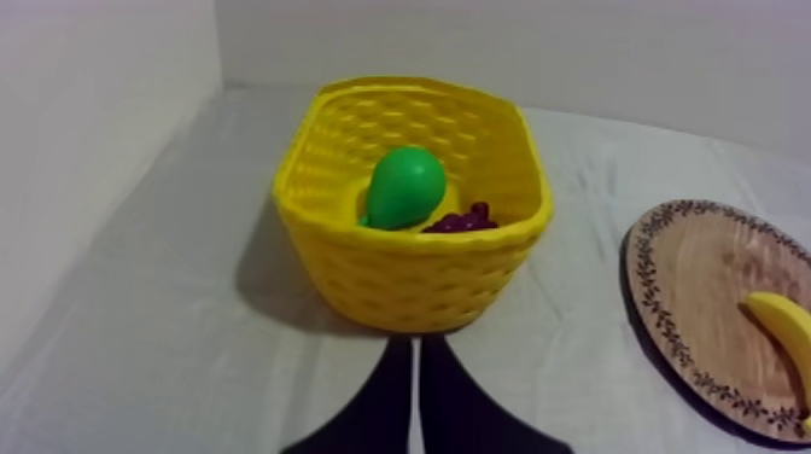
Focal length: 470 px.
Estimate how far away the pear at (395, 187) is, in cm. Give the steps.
Actual size: about 6.5 cm
Edges: (370, 181), (442, 199)
Size in the image = sqrt((442 - 370)^2 + (199 - 181)^2) = 74 px
Depth = focal length * actual size / size in the image = 470 * 6.5 / 74 = 41.3 cm
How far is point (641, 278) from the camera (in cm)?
38.2
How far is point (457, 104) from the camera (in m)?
0.438
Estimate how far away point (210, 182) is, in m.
0.483
